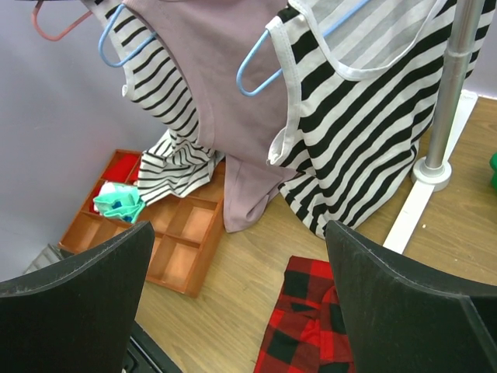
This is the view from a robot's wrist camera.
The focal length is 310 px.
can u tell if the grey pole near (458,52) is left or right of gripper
Right, judging by the image.
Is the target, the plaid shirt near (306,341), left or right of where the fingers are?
Looks like right.
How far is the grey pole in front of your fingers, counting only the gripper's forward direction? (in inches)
That'd be 9.2 inches.
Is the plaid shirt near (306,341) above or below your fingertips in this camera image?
In the camera image, the plaid shirt near (306,341) is below the fingertips.
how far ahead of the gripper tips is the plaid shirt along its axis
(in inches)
About 1.2 inches.
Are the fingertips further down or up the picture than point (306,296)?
The fingertips are further up in the picture.
